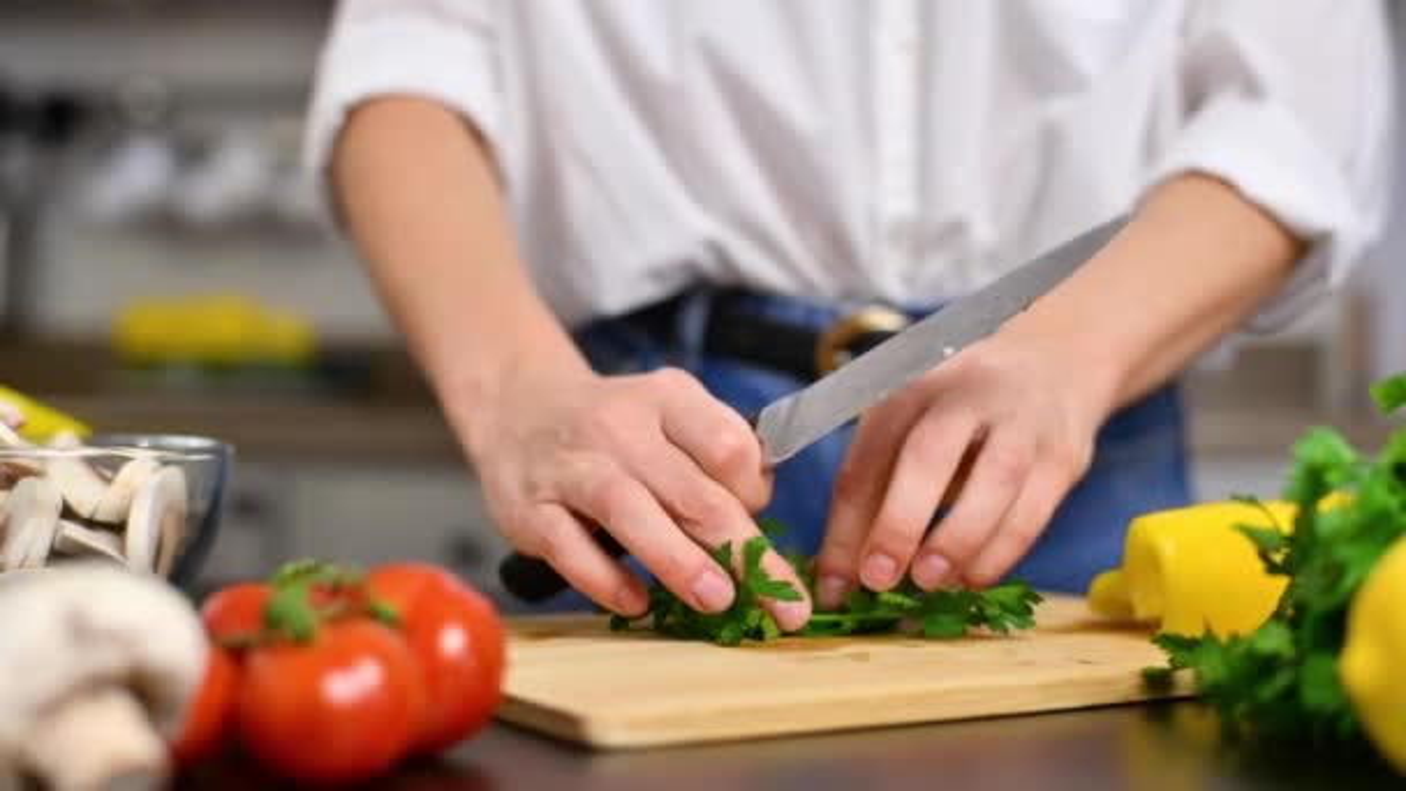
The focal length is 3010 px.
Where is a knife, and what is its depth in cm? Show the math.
Location: (866, 378)
Endpoints: (509, 590), (1125, 220)
Apparent size = sqrt((1125 - 509)^2 + (590 - 220)^2) = 719 px
True size: about 28.6 cm
Distance = focal length * true size / apparent size = 3010 * 28.6 / 719 = 119.7 cm
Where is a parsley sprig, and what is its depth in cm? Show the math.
Location: (838, 621)
Endpoints: (616, 616), (1032, 607)
Apparent size = sqrt((1032 - 616)^2 + (616 - 607)^2) = 416 px
True size: about 16.6 cm
Distance = focal length * true size / apparent size = 3010 * 16.6 / 416 = 120.1 cm
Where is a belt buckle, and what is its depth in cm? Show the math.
Location: (852, 331)
Endpoints: (815, 359), (896, 311)
Apparent size = sqrt((896 - 815)^2 + (359 - 311)^2) = 94 px
True size: about 4.6 cm
Distance = focal length * true size / apparent size = 3010 * 4.6 / 94 = 147.3 cm
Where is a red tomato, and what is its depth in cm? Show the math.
Location: (445, 648)
Endpoints: (415, 563), (472, 734)
Apparent size = sqrt((472 - 415)^2 + (734 - 563)^2) = 180 px
True size: about 5.6 cm
Distance = focal length * true size / apparent size = 3010 * 5.6 / 180 = 93.6 cm
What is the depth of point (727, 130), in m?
1.515
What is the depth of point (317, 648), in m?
0.899
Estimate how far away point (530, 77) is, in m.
1.541
